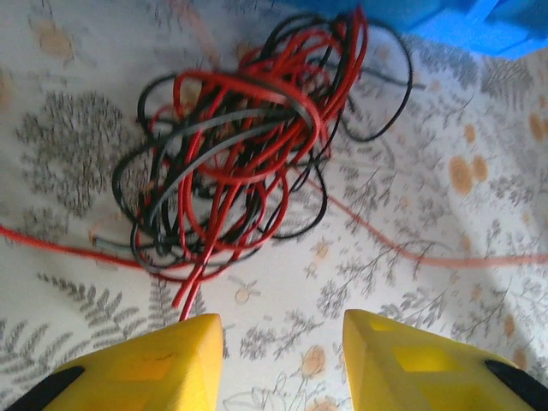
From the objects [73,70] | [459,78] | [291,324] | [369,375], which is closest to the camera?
[369,375]

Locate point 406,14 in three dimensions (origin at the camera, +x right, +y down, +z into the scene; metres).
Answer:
(0.095, -0.141, 0.243)

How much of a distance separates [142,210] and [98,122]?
0.159 ft

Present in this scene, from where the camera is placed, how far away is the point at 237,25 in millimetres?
212

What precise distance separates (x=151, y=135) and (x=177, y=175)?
51mm

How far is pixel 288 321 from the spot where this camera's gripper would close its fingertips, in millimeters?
114

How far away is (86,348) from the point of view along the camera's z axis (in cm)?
14.6

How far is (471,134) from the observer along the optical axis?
1.147 feet

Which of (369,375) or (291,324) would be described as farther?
(291,324)

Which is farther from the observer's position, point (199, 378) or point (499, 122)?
point (499, 122)

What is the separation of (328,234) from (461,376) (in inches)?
6.63

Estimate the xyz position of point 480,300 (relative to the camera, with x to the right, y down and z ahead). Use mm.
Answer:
(195, 91, 316)

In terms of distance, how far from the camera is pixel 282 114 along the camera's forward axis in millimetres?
151

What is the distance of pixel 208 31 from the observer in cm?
20.0

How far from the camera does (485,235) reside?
33.6cm

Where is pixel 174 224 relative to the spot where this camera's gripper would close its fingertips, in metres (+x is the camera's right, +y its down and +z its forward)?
(-0.052, -0.025, 0.068)

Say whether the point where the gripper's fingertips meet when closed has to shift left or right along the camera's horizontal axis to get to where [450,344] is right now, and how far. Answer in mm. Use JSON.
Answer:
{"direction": "right", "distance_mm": 35}

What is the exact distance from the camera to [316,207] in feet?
0.739

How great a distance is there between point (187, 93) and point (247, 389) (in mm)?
167

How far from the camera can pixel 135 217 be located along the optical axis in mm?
160

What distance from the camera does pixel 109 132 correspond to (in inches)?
6.41

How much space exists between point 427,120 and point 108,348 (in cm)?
31.7

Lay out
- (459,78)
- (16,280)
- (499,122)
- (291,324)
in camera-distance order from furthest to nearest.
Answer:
(499,122) > (459,78) > (291,324) > (16,280)

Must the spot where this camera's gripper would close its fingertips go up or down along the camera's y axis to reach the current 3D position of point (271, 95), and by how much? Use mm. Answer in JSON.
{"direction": "up", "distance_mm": 82}

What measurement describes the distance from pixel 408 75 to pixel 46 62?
0.278m

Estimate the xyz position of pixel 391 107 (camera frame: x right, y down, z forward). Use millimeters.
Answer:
(98, -84, 284)

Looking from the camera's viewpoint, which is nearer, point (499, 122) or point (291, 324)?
point (291, 324)
